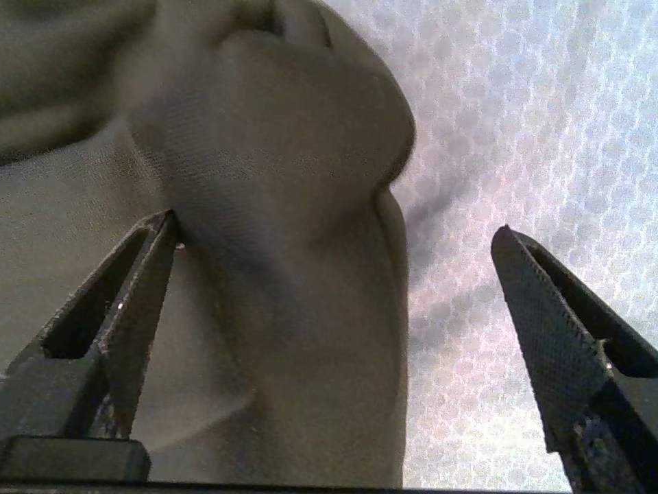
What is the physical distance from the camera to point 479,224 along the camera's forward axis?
5.58 inches

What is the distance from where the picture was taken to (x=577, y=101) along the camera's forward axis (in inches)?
5.26

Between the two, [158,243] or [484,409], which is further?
[484,409]

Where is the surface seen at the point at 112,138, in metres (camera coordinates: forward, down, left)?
(0.117, -0.030, 0.059)

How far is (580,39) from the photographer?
0.425 ft

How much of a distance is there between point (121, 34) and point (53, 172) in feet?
0.136

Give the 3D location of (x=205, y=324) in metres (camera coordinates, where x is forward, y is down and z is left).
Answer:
(0.128, 0.023, 0.037)

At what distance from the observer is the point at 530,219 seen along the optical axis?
0.142 m

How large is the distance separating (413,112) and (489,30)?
30 mm

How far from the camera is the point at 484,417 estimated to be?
15.8 cm

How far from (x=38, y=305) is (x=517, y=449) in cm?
16.7

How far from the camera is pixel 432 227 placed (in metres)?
0.141

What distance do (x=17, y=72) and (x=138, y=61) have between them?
30 millimetres

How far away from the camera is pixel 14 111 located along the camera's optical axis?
11.1 cm

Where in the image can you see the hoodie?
(282, 206)

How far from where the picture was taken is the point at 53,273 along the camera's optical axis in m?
0.122

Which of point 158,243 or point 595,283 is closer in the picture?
point 158,243
